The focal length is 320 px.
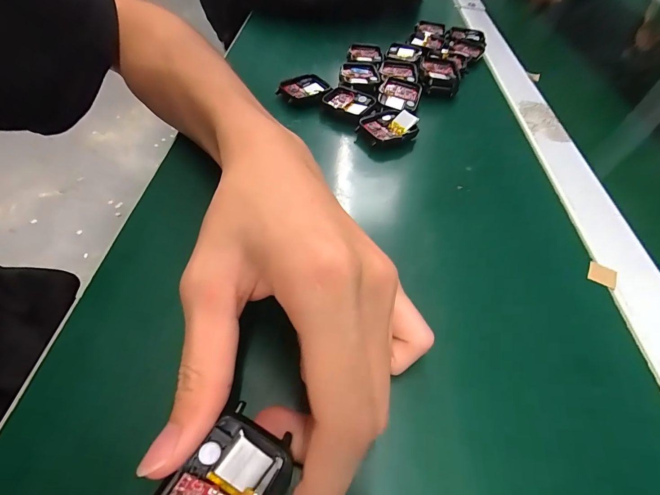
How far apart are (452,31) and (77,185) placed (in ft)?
4.518

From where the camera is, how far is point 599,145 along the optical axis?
71.2cm

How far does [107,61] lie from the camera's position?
0.863ft

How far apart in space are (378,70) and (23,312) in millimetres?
416

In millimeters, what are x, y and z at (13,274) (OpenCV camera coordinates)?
(-331, 28, 337)

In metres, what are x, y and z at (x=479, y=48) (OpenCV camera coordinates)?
(0.174, -0.231, 0.375)

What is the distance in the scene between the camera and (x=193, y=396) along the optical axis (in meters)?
0.110

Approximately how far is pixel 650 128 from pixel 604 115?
42.6 centimetres

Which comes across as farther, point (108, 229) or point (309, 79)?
point (108, 229)

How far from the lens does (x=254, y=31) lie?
467 mm

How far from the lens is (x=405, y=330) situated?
148 mm

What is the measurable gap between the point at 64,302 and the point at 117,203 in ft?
3.309

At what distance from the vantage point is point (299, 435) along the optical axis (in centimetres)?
12.5

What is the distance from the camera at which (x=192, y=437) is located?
10.6cm

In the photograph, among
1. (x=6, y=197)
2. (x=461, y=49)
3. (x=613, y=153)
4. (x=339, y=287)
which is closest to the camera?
(x=339, y=287)

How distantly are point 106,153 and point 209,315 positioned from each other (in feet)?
5.171

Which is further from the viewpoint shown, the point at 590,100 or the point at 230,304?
the point at 590,100

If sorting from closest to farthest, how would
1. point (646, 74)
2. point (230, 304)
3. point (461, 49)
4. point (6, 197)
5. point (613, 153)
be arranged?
point (230, 304)
point (461, 49)
point (613, 153)
point (646, 74)
point (6, 197)

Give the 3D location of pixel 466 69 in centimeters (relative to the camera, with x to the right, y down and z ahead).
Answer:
(14.4, -18.8, 34.1)

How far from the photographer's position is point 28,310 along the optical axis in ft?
1.019

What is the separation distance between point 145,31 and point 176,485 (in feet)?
0.965

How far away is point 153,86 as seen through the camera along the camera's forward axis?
23.3 cm

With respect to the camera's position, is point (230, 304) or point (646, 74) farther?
point (646, 74)
